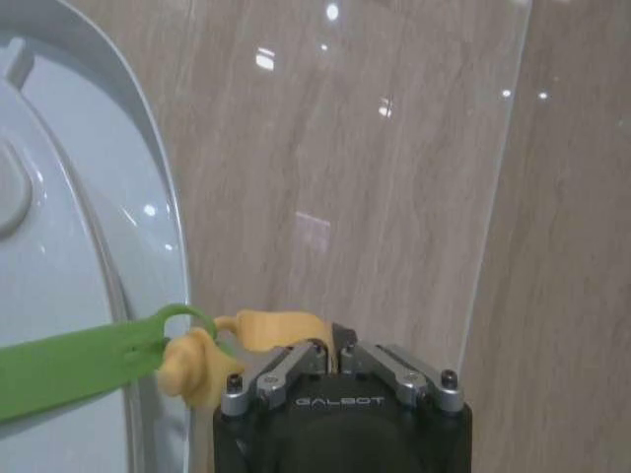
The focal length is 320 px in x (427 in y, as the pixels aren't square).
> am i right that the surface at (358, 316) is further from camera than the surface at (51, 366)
yes
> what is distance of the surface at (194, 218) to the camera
The surface at (194, 218) appears at a camera distance of 45.0 cm.
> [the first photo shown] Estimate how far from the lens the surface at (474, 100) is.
From the lens, the surface at (474, 100) is about 47.1 cm away.
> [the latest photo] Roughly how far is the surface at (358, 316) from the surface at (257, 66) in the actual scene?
The distance of the surface at (358, 316) from the surface at (257, 66) is about 30.5 cm.
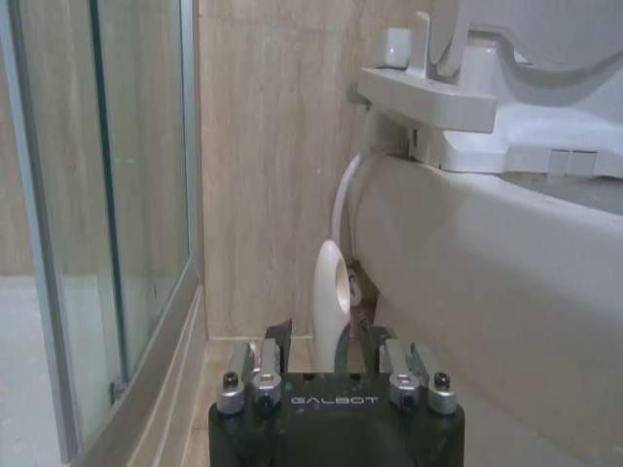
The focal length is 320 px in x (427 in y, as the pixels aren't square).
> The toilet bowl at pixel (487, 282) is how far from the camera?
The scene depth at the toilet bowl at pixel (487, 282) is 35.9 cm.
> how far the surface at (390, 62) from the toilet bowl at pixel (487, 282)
Taking depth into account, the surface at (390, 62) and the toilet bowl at pixel (487, 282) are 37.1 cm apart.
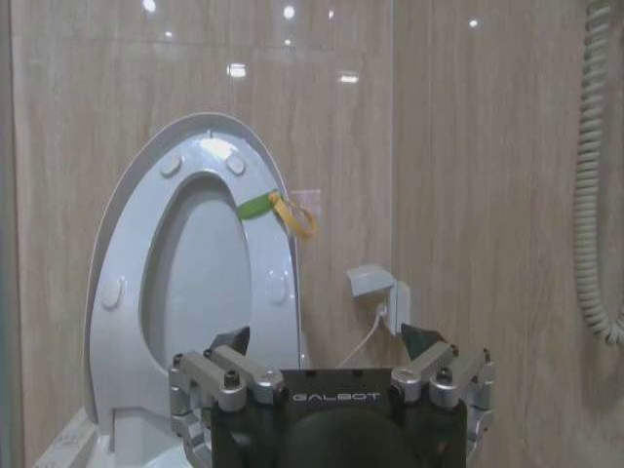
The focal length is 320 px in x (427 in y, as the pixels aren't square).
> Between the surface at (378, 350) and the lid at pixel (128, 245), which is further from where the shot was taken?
Out of the lid at pixel (128, 245) and the surface at (378, 350), the one further from the camera is the surface at (378, 350).
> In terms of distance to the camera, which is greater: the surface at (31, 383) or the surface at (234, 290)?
Between the surface at (234, 290) and the surface at (31, 383), the one that lies farther from the camera is the surface at (31, 383).
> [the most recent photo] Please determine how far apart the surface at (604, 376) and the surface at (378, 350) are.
The Euclidean distance from the surface at (604, 376) to the surface at (378, 350) measures 66.8 cm.
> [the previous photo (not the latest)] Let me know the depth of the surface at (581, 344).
Relative to the camera, the surface at (581, 344) sits at a depth of 28.0 cm.
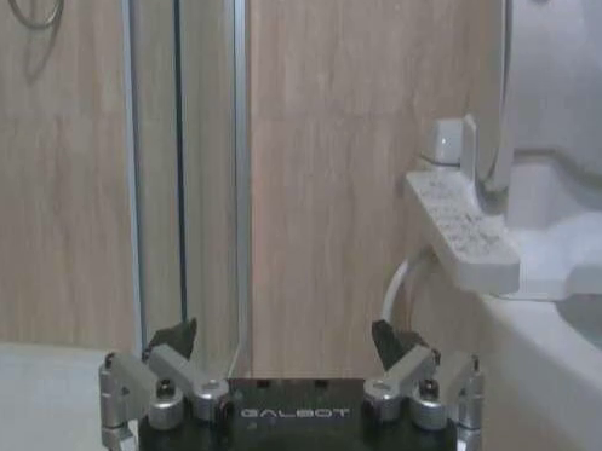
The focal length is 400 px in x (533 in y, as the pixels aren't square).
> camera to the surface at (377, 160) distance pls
The distance between the lens and the surface at (377, 160) is 91.1 cm.
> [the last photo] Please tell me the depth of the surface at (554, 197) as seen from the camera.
The distance between the lens and the surface at (554, 197) is 58.0 cm.
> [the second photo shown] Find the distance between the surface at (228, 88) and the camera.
The surface at (228, 88) appears at a camera distance of 72.7 cm.
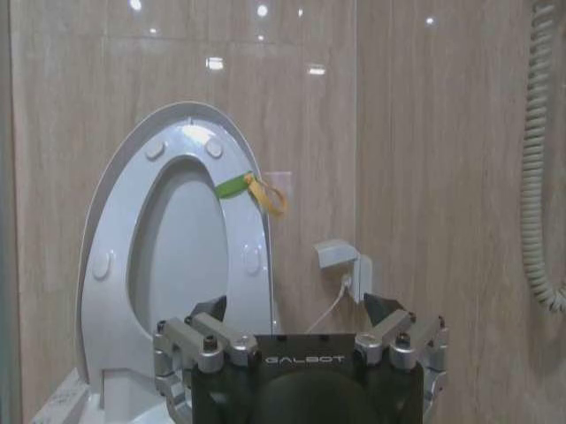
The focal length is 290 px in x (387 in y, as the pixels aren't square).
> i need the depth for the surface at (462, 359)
From the viewpoint of this photo, the surface at (462, 359) is 46.2 cm away.
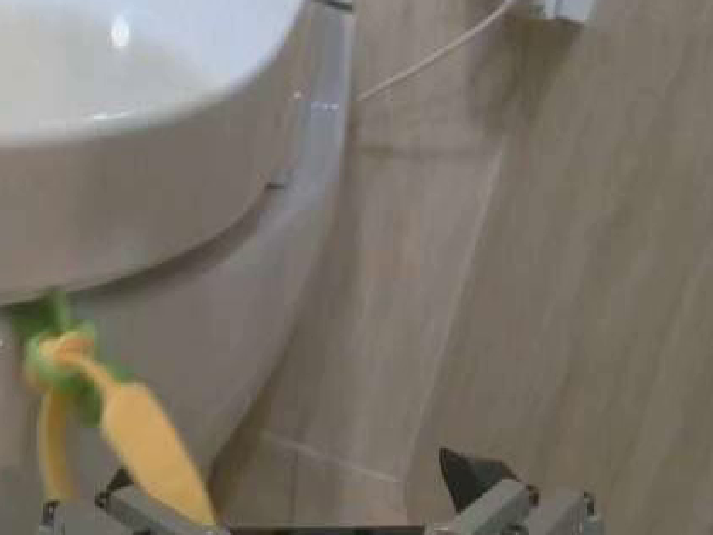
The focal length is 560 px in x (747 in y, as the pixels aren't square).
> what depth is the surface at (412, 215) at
The estimated depth of the surface at (412, 215) from the camera is 84.2 cm.
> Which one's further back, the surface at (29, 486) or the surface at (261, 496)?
From the camera's viewpoint, the farther of the surface at (29, 486) and the surface at (261, 496) is the surface at (261, 496).
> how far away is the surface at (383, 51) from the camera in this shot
Seen from the camera, the surface at (383, 51) lies at a depth of 80.1 cm.
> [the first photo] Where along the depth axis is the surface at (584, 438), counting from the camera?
The camera is separated from the surface at (584, 438) by 28.5 cm.
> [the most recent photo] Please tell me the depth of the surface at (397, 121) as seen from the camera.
Along the camera's viewing axis, the surface at (397, 121) is 81.8 cm out.
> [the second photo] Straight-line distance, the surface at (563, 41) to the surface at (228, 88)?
Going straight from the surface at (563, 41) to the surface at (228, 88) covers 62.4 cm.
